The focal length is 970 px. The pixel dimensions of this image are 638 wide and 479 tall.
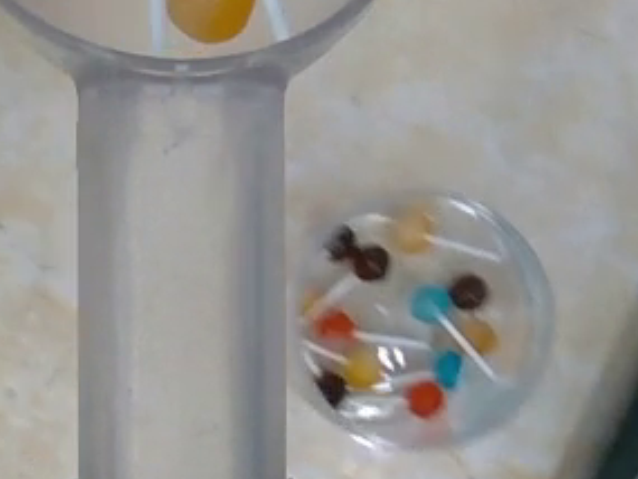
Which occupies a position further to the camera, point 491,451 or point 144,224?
point 491,451

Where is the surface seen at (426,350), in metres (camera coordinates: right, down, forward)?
(0.039, 0.041, 0.361)

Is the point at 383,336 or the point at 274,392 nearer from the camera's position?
the point at 274,392

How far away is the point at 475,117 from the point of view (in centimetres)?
37.9

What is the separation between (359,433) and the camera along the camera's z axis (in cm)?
36.0

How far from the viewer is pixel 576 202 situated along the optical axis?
1.256 ft

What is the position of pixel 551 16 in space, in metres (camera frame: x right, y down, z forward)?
(0.086, -0.082, 0.387)

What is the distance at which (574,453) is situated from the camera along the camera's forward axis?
0.374 m

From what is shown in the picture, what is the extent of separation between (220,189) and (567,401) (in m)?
0.293

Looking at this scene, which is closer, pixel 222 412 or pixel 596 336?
pixel 222 412

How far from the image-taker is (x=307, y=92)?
1.210ft

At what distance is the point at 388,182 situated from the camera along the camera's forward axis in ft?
1.217

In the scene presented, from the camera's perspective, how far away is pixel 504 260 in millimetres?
375

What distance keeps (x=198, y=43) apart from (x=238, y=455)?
1.87 inches

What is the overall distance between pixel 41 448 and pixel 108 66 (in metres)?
0.260

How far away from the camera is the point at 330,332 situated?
0.355 meters

